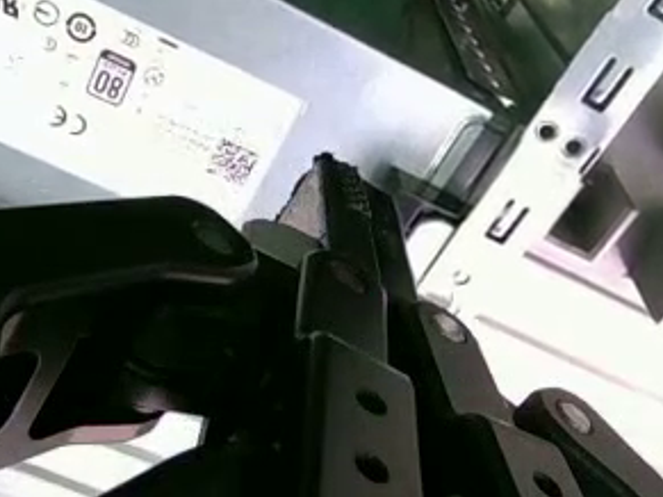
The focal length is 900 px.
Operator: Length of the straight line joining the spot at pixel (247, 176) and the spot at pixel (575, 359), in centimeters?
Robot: ~27.5cm.
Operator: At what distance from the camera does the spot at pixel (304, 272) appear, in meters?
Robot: ~0.117m.
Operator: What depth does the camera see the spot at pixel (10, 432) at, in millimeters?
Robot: ~93mm.
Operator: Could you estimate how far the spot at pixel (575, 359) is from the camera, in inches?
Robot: ~17.5in.
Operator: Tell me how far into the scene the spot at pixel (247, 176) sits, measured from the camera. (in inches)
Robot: ~8.6in.
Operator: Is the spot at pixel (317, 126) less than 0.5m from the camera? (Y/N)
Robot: Y.
